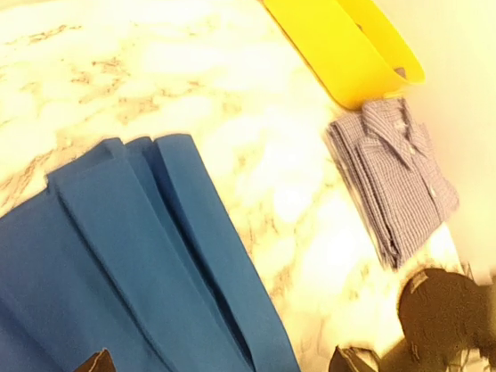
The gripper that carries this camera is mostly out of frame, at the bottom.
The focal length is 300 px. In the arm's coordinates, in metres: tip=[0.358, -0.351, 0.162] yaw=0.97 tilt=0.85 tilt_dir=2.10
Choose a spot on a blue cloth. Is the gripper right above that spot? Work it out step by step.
Blue cloth: at (126, 260)
Spot straight below the gripper: (147, 337)
Error right in the picture ~ -0.018 m
Error up in the picture ~ 0.054 m
Picture right, in the arm's axes = (cos(yaw), sin(yaw)) = (cos(0.97), sin(0.97)) = (0.565, 0.825)
Picture up, in the arm's axes = (-sin(yaw), cos(yaw)) = (-0.825, 0.565)
Move = error right * picture right + error up * picture up = -0.018 * (0.565, 0.825) + 0.054 * (-0.825, 0.565) = (-0.055, 0.016) m
Target = tip + move = (0.358, -0.351) + (-0.055, 0.016) = (0.303, -0.335) m
Distance to move = sqrt((-0.055)**2 + 0.016**2) = 0.057 m
Lined up (within 0.02 m)? 0.057 >= 0.02, so no
